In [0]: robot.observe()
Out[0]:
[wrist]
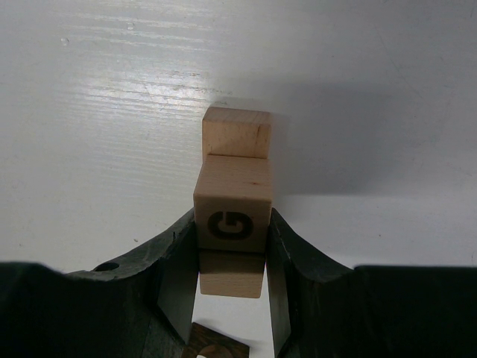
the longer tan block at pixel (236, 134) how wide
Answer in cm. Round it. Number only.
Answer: 2
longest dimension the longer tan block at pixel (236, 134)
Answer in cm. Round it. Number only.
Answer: 3
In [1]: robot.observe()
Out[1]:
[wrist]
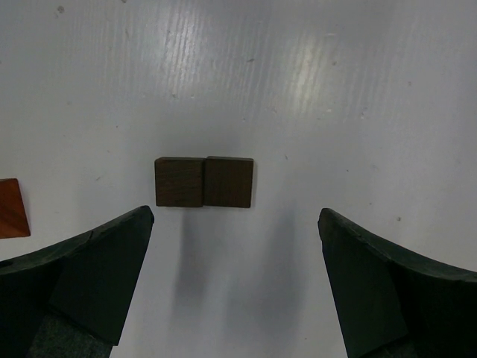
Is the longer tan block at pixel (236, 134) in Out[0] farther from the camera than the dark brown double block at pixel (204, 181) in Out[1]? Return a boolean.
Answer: false
